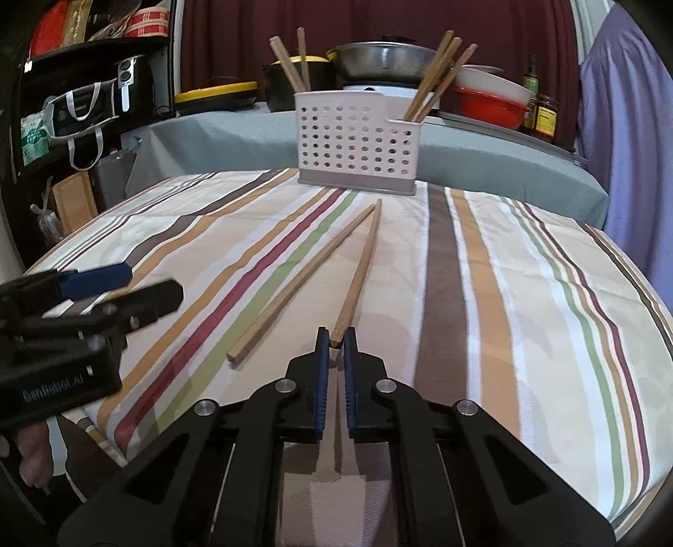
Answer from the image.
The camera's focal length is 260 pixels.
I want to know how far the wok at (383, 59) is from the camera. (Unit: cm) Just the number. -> 41.3
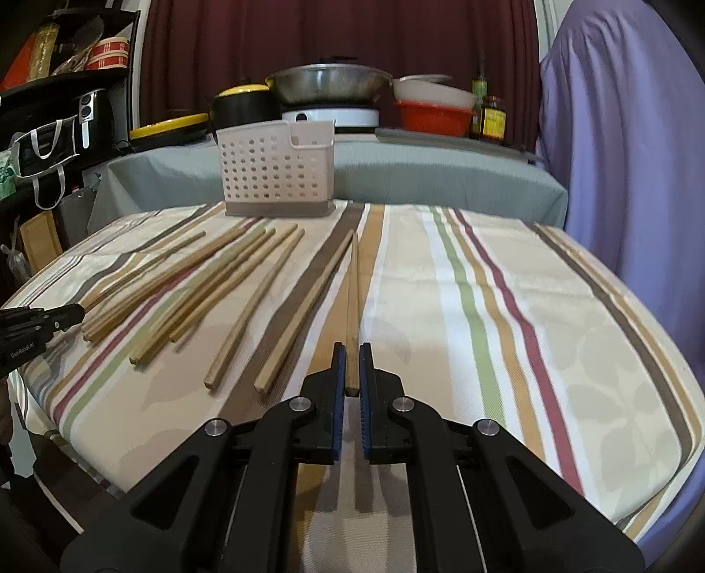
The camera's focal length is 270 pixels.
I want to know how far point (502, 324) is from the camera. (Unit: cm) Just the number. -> 18.3
